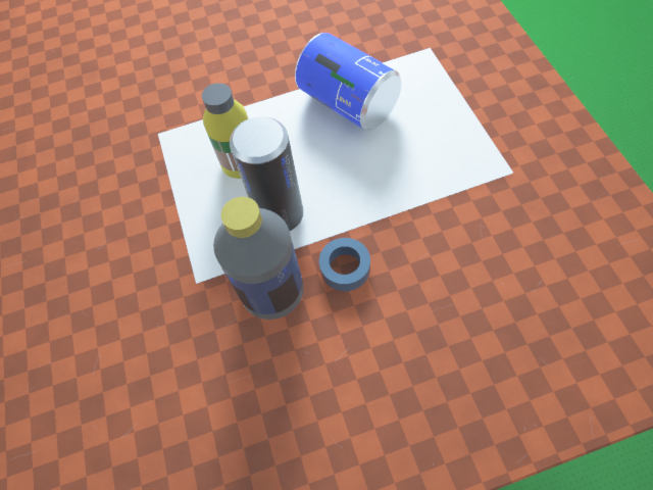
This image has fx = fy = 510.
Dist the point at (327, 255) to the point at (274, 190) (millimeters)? 89 mm
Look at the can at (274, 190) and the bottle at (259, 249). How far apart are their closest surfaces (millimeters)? 29 mm
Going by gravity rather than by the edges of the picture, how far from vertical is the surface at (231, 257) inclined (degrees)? 34 degrees
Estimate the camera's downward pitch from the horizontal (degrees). 62 degrees
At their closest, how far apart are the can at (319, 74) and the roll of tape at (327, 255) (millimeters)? 142 mm
